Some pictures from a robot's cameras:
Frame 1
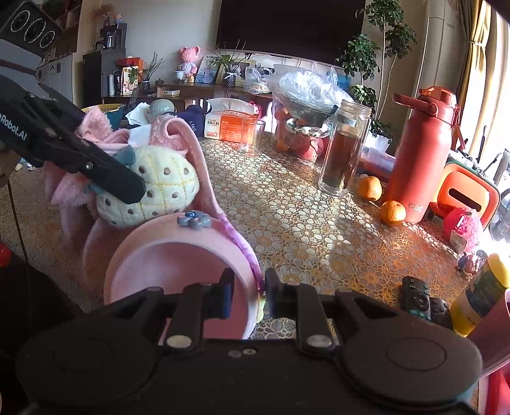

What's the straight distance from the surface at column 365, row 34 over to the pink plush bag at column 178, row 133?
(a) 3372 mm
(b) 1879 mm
b

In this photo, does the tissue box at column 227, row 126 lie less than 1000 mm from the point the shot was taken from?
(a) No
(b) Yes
b

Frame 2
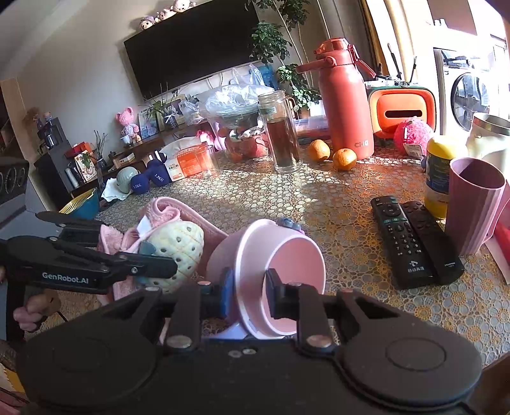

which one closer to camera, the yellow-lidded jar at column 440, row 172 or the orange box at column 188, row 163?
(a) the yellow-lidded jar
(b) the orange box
a

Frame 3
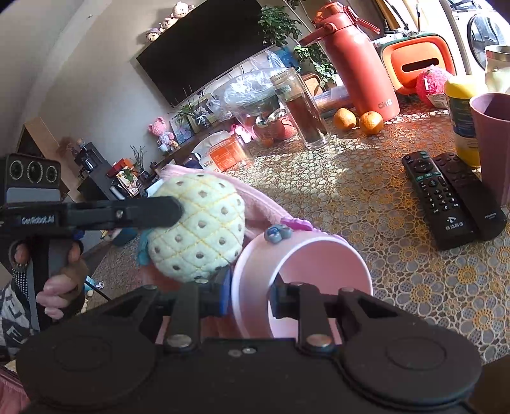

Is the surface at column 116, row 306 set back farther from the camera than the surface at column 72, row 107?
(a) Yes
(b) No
b

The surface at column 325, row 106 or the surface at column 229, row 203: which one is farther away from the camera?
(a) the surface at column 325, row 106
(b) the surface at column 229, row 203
a

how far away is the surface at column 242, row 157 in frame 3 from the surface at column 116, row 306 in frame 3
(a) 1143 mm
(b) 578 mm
b

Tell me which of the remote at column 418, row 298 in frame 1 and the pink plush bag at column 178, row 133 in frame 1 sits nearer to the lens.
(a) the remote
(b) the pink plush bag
b

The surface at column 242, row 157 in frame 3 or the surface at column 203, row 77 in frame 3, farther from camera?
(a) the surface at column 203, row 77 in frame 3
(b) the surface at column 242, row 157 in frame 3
a

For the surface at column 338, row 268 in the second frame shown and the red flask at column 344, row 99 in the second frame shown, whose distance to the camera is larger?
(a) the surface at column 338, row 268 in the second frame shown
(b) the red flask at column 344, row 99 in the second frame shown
b

